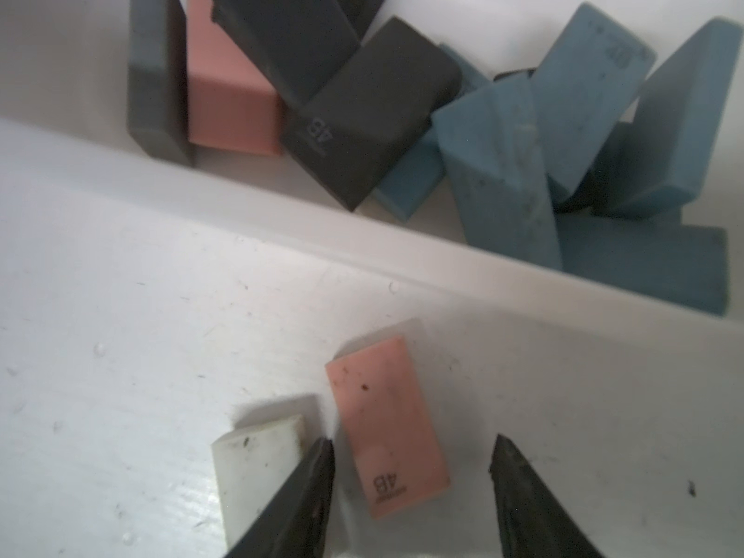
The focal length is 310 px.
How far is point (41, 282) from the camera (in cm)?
10.3
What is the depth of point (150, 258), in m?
0.104
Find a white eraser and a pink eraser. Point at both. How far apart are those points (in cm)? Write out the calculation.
White eraser: pixel (262, 474), depth ≈ 9.1 cm
Pink eraser: pixel (388, 425), depth ≈ 9.3 cm
Gap across the image ≈ 3.8 cm
Depth gap = 9.3 - 9.1 = 0.2 cm
Distance = √(gap across the image² + depth gap²) = √(3.8² + 0.2²) = 3.8 cm
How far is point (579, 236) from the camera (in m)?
0.087
